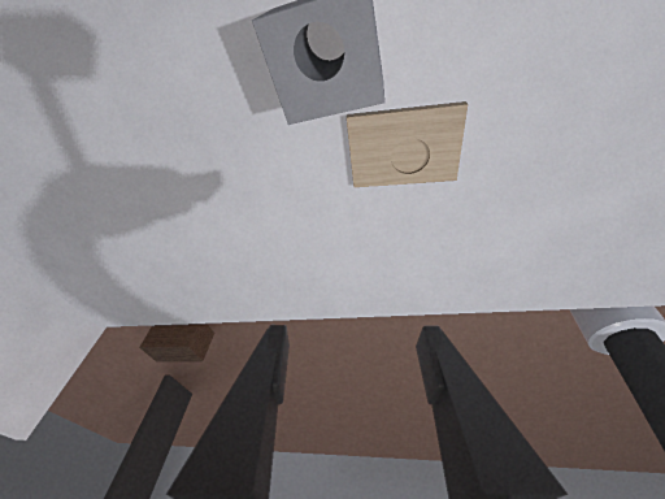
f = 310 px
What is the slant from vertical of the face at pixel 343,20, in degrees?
90°
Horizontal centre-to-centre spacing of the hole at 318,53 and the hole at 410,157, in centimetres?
11.8 cm
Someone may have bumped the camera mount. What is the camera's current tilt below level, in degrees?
46°
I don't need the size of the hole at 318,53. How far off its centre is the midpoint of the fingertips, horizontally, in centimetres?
7.1 cm
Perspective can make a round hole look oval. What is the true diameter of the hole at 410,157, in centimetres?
3.5 cm
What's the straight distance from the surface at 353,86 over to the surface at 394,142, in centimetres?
8.4 cm
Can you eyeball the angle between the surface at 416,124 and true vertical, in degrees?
90°
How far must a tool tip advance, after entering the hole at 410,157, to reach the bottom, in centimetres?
0.4 cm
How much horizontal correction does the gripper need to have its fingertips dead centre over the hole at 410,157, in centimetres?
5.2 cm
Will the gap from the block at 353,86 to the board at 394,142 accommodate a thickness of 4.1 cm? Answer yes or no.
no
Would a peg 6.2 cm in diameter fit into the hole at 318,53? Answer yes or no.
no
